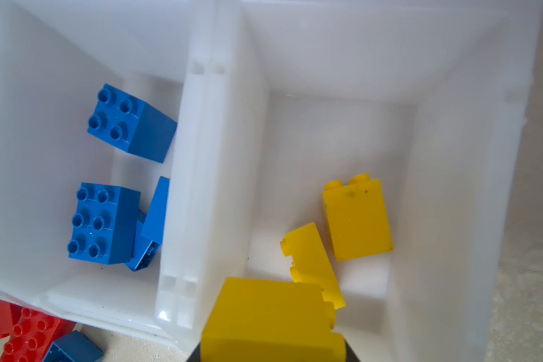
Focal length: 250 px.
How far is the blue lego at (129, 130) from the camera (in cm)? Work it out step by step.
Actual span ≈ 3.1 cm
Edge pixels: (120, 149), (143, 101)
Apparent span = √((143 - 120)² + (149 - 101)²) = 53 px
Distance from the camera = focal length × actual span / apparent span = 250 × 3.1 / 53 = 14.6 cm
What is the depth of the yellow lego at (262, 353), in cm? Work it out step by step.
Actual span ≈ 4.5 cm
Edge pixels: (200, 348), (345, 360)
Apparent span = √((345 - 200)² + (360 - 348)²) = 145 px
Distance from the camera = focal length × actual span / apparent span = 250 × 4.5 / 145 = 7.8 cm
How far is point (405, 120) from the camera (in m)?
0.163
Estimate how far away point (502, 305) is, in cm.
15.7
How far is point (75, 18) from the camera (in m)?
0.127
